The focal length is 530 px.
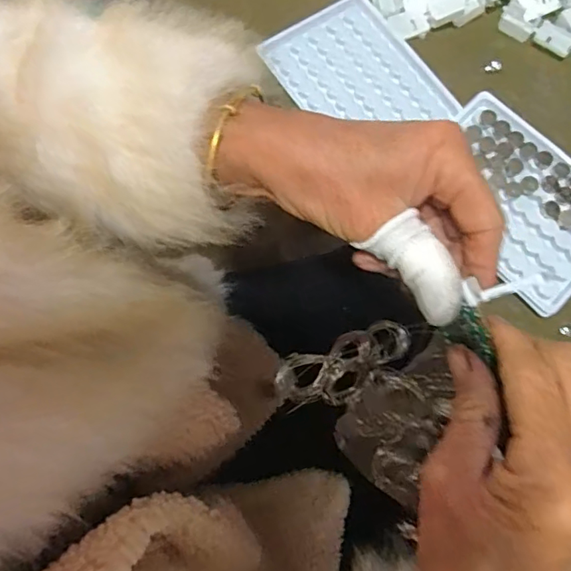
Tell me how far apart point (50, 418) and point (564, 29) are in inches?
16.22

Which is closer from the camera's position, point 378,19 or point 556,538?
point 556,538

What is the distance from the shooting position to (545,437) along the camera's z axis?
0.585 ft

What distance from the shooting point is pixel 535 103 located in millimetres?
368

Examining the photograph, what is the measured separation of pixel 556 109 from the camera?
367 millimetres

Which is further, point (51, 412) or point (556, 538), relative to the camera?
point (51, 412)

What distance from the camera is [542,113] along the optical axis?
0.368 meters

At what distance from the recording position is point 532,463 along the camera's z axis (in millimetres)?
176

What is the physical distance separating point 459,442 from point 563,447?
4.3cm

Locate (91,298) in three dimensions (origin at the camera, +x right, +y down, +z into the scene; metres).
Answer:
(-0.081, 0.005, 0.230)

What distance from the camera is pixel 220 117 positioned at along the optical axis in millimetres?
241

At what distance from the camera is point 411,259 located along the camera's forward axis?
22.7 centimetres

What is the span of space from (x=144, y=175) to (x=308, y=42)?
0.203m

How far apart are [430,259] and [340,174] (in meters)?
0.053

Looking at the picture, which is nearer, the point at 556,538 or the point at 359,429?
the point at 556,538

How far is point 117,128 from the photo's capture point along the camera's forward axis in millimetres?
238

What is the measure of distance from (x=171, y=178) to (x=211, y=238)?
5.3 cm

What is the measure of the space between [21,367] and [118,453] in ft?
0.170

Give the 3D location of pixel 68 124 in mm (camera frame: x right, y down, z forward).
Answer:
(-97, -73, 244)

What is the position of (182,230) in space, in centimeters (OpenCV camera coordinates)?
(-5.3, -3.0, 28.1)

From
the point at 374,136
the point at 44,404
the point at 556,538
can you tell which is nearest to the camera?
the point at 556,538

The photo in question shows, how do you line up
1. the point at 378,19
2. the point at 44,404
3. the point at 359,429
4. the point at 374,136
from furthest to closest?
1. the point at 378,19
2. the point at 359,429
3. the point at 374,136
4. the point at 44,404

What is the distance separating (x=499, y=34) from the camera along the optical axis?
38.0cm
